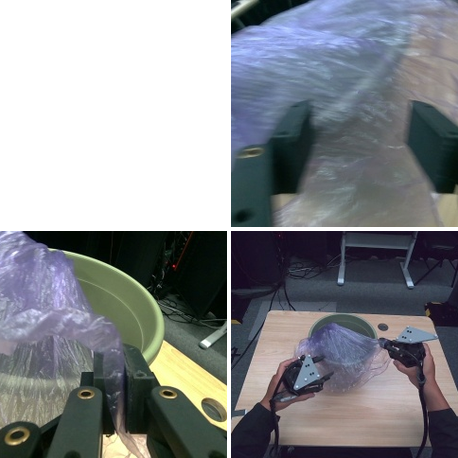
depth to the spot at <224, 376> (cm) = 149.1
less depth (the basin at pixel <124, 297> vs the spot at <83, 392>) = spot at <83, 392>
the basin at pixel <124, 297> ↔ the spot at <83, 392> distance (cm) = 20.7
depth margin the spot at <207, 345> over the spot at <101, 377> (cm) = 158.5
